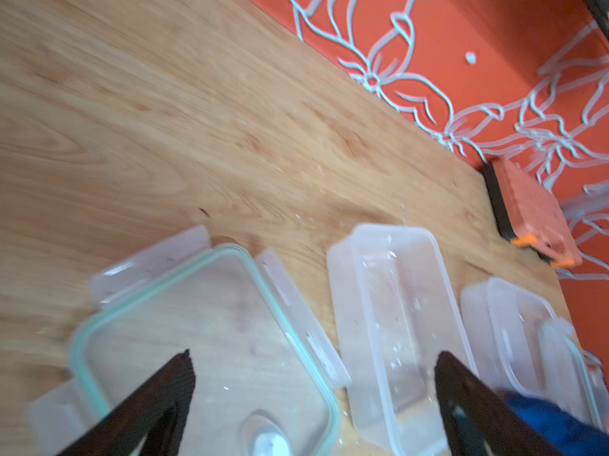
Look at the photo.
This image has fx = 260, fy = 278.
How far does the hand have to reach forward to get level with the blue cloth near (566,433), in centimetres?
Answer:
about 9.9 cm
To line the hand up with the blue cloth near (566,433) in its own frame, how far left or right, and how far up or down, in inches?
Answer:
right: 11.8 in and down: 10.1 in
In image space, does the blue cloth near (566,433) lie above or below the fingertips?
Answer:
below
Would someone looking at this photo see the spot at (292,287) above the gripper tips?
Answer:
yes
